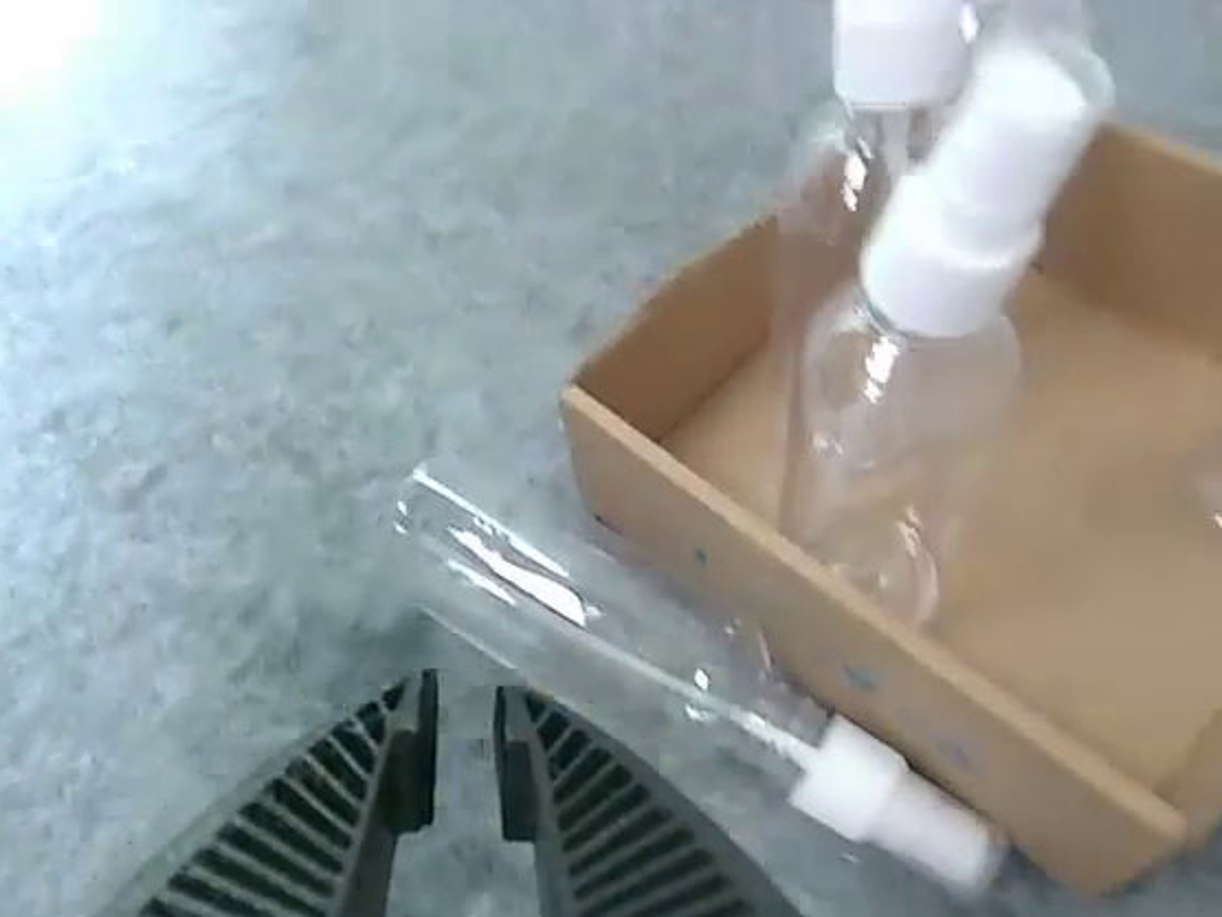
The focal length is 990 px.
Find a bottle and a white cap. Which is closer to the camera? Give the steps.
Bottle: pixel (579, 621), depth: about 27.1 cm
White cap: pixel (858, 786), depth: about 23.3 cm
Depths: 23.3 < 27.1
Answer: white cap
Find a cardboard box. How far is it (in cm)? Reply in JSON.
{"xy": [1058, 693], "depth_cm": 23.8}
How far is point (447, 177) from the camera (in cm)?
37.4
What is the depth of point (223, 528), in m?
0.306
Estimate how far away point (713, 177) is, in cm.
35.3
